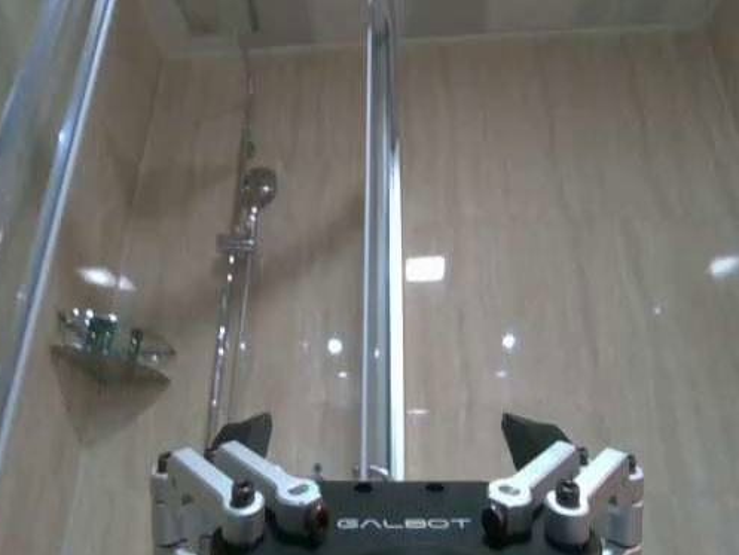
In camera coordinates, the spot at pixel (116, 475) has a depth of 4.1 feet.
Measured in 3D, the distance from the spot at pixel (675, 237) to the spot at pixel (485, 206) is 1.8 feet.
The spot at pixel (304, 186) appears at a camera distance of 4.9 feet.
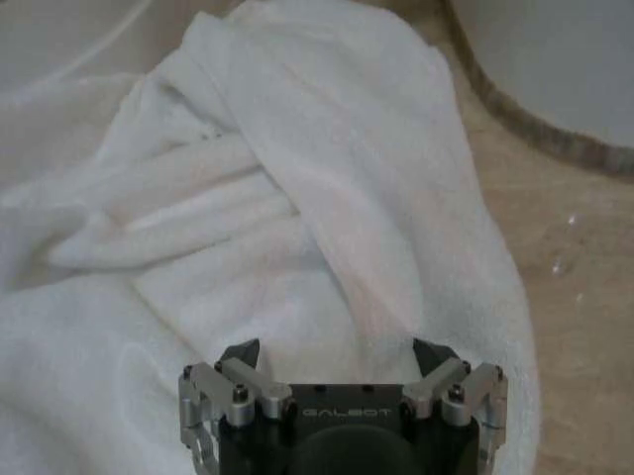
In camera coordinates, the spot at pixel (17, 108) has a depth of 1.1 feet.
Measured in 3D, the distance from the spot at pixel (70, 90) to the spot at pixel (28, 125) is 0.2 feet.
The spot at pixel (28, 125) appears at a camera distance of 1.1 feet.
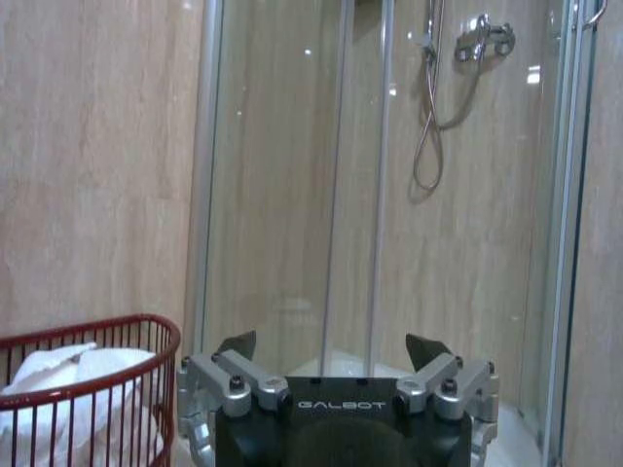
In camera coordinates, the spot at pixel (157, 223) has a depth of 2.3 feet.
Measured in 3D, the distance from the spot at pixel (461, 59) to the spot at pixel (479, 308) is 2.4 feet.
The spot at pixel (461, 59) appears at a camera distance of 4.2 feet.
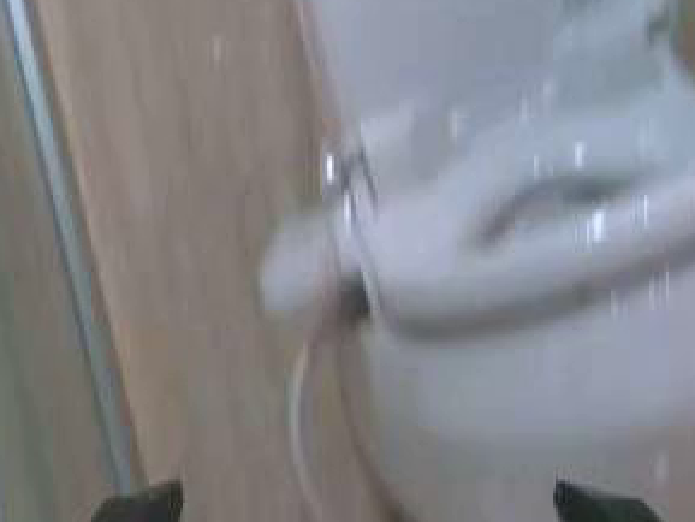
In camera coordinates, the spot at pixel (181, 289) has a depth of 3.8 feet.
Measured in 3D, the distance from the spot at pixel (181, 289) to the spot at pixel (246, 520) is 0.9 feet.
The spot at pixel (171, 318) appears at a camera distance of 3.8 feet.
